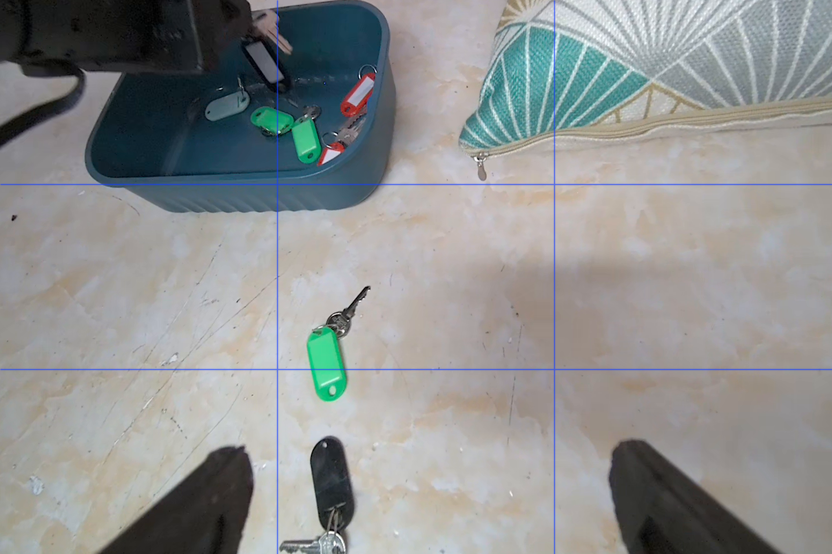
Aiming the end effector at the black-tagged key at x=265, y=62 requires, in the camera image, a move up.
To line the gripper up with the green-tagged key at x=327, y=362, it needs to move 7.1 cm left.
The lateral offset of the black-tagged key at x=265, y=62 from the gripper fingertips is 13.7 cm left.
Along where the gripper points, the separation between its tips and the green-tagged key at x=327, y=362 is 14.8 cm.
